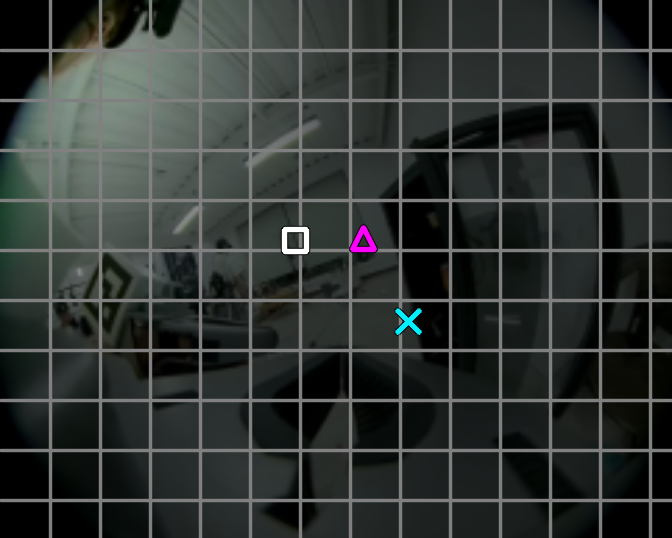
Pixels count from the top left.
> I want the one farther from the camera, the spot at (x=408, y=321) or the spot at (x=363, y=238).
the spot at (x=363, y=238)
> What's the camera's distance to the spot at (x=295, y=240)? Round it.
12 feet
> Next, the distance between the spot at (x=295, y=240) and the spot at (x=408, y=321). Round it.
10 feet
